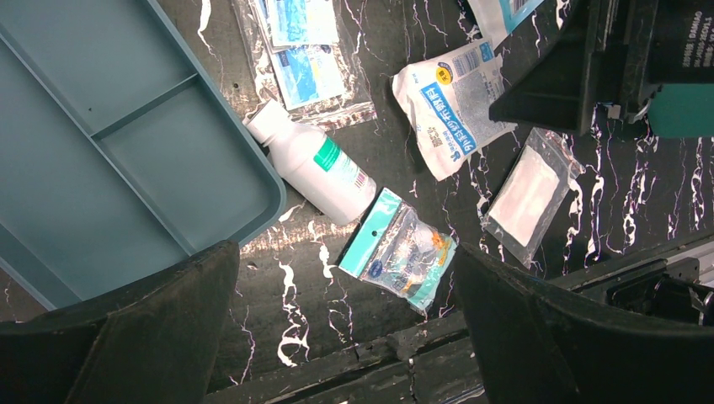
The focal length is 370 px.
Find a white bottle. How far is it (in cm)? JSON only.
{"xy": [316, 167], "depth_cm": 24.7}
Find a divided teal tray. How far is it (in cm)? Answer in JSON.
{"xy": [140, 180], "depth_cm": 24.4}
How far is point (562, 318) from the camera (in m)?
0.075
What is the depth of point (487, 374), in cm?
11.5
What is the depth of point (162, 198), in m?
0.251
